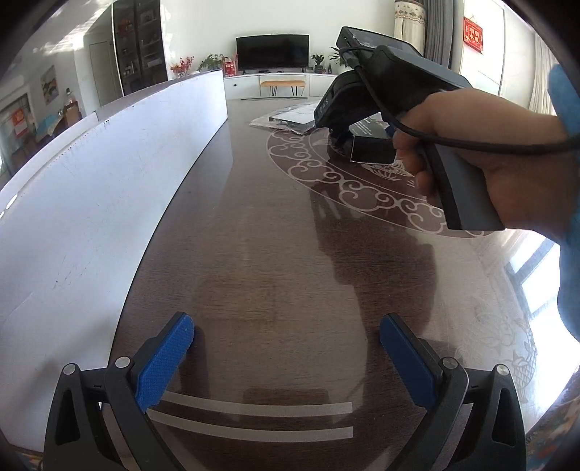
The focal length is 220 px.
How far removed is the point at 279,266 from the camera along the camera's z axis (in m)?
0.140

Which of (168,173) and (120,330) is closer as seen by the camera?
(120,330)

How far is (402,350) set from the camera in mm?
80

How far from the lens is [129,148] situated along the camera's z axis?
11.3cm

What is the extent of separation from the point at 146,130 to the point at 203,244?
0.103 meters

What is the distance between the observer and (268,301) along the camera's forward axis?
124 millimetres

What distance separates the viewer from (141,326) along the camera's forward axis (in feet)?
0.362

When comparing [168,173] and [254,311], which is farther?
[168,173]

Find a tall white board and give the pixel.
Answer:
(91, 181)

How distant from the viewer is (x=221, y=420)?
0.266ft

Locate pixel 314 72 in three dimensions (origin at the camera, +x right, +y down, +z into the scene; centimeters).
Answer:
(36.8, -221.5, 208.8)

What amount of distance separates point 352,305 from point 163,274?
0.405 feet

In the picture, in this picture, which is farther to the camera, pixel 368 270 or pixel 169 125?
pixel 169 125

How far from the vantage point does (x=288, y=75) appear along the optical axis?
2.014 metres

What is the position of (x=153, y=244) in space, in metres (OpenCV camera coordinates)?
(-0.103, -0.006, 0.154)

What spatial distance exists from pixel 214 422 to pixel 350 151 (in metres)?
0.262

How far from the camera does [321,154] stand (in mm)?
240

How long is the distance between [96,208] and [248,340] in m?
0.114
